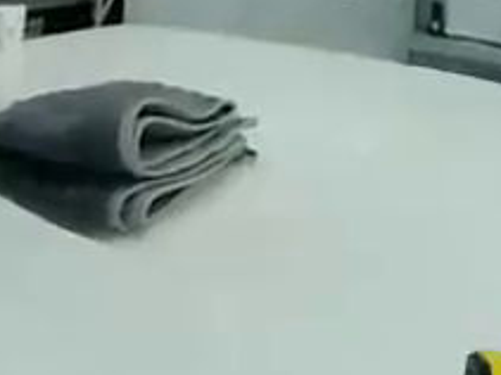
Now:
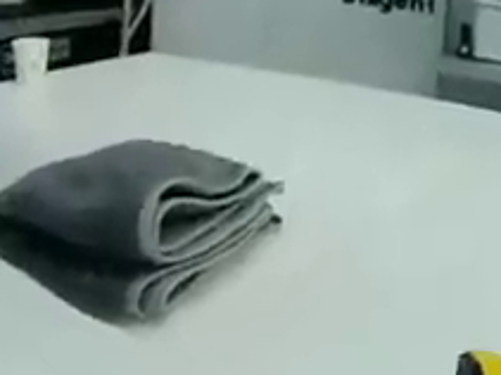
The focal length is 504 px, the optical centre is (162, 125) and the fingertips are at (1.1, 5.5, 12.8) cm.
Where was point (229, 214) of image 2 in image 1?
[205, 140]
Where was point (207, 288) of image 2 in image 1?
[187, 207]
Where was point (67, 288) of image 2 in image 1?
[49, 205]
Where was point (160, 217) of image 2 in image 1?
[139, 134]
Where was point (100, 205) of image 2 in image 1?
[82, 125]
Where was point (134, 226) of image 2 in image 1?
[114, 141]
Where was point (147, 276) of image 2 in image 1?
[128, 188]
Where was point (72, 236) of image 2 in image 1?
[55, 155]
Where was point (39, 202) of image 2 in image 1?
[22, 129]
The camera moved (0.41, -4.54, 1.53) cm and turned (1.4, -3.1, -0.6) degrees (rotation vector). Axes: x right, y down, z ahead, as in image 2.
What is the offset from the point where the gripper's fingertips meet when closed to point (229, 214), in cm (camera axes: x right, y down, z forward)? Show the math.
Same point in image 1: (205, 140)
Lens distortion: small
Without the rotation = (205, 140) rotated by (-1.4, 3.1, 0.6) degrees = (232, 153)
Parallax in y = 153 − 214 = -61 px
Pixels from centre = 153 − 125 = 28 px
Depth = (focal length × move down − pixels from centre × move ahead) ÷ parallax = (504 × (-4.54) − 28 × 1.53) ÷ (-61) = (-2288.16 − 42.84) ÷ (-61) = -2331 ÷ (-61) = 38.2 cm
Right of the camera = (x − centre x) × depth ÷ focal length = (229 − 162) × 38.2 ÷ 504 = 5.1 cm
Down from the camera = (y − centre y) × depth ÷ focal length = (214 − 125) × 38.2 ÷ 504 = 6.7 cm
From the fingertips = (right, down, depth) − fingertips = (5.1, 6.7, 38.2) − (1.1, 5.5, 12.8) = (4.0, 1.2, 25.4) cm
If I closed now, would that point be between the fingertips? no
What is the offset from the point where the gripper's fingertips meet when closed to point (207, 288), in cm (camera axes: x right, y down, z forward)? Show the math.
Same point in image 1: (187, 207)
Lens distortion: small
Without the rotation = (187, 207) rotated by (-1.4, 3.1, 0.6) degrees = (214, 220)
Parallax in y = 220 − 288 = -68 px
Pixels from centre = 220 − 125 = 95 px
Depth = (focal length × move down − pixels from centre × move ahead) ÷ parallax = (504 × (-4.54) − 95 × 1.53) ÷ (-68) = (-2288.16 − 145.35) ÷ (-68) = -2433.51 ÷ (-68) = 35.8 cm
Right of the camera ≈ 3.3 cm
Down from the camera ≈ 12.0 cm
From the fingertips = (right, down, depth) − fingertips = (3.3, 12.0, 35.8) − (1.1, 5.5, 12.8) = (2.2, 6.5, 23.0) cm
If I closed now, would that point be between the fingertips? no
